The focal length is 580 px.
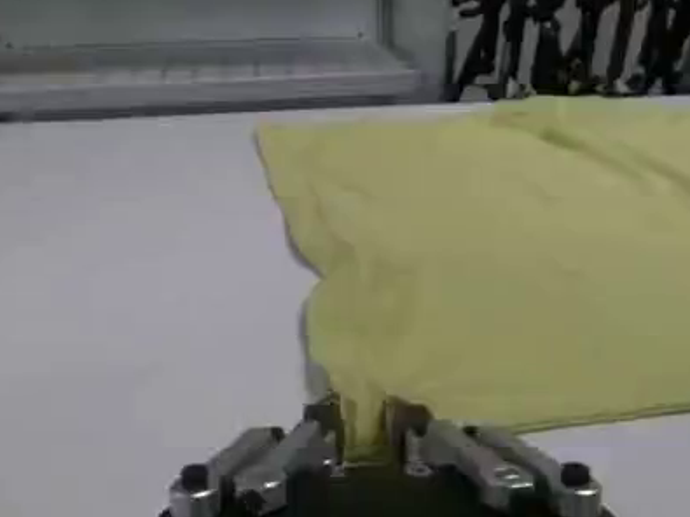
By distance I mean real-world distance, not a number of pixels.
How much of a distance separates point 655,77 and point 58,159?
4.651 feet

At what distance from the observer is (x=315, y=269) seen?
33.6 cm

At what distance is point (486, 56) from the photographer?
49.79 inches

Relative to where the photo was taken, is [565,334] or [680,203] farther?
[680,203]

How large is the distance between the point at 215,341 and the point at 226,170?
0.751ft

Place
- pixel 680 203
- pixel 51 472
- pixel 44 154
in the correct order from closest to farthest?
pixel 51 472 → pixel 680 203 → pixel 44 154

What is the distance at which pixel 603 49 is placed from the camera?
50.23 inches

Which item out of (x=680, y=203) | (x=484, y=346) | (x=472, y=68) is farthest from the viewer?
(x=472, y=68)

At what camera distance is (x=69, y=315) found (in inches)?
11.55

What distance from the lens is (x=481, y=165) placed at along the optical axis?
0.480 metres

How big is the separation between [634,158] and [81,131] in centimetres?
50.8

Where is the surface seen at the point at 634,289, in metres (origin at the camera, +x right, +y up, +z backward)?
(0.158, -0.017, -0.317)

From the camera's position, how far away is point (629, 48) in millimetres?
1375

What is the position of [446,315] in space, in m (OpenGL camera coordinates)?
(0.051, -0.029, -0.293)

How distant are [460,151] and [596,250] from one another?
7.22 inches

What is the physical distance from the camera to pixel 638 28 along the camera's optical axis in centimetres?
134.4

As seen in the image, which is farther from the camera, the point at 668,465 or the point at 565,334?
the point at 565,334

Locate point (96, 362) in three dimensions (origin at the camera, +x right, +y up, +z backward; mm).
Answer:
(-114, -48, -261)

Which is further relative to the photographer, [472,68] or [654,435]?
[472,68]

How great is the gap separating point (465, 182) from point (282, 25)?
1.024 meters

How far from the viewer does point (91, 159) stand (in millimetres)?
494

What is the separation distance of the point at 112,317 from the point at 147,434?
90 millimetres

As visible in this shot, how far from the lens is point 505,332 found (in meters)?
0.282
